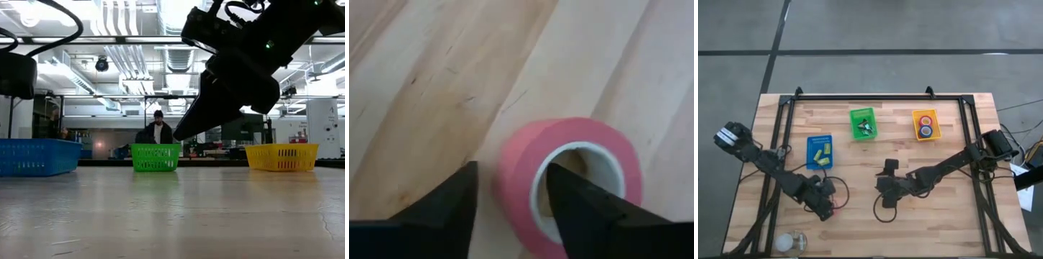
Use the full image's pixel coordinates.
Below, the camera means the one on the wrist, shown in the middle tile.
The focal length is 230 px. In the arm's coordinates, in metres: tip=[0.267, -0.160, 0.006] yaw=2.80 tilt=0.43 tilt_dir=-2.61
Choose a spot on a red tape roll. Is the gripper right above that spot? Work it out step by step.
Red tape roll: at (520, 170)
Spot straight below the gripper: (513, 173)
Error right in the image ~ -0.004 m
Error up in the image ~ 0.004 m
Image right, in the arm's axes = (cos(yaw), sin(yaw)) = (cos(2.80), sin(2.80)) = (-0.942, 0.335)
Image up, in the arm's axes = (-sin(yaw), cos(yaw)) = (-0.335, -0.942)
Move = error right * image right + error up * image up = -0.004 * (-0.942, 0.335) + 0.004 * (-0.335, -0.942) = (0.002, -0.005) m
Target = tip + move = (0.267, -0.160) + (0.002, -0.005) = (0.269, -0.165) m
Distance to move = sqrt(0.002**2 + (-0.005)**2) = 0.005 m
Lined up (within 0.02 m)? 0.005 < 0.02, so yes
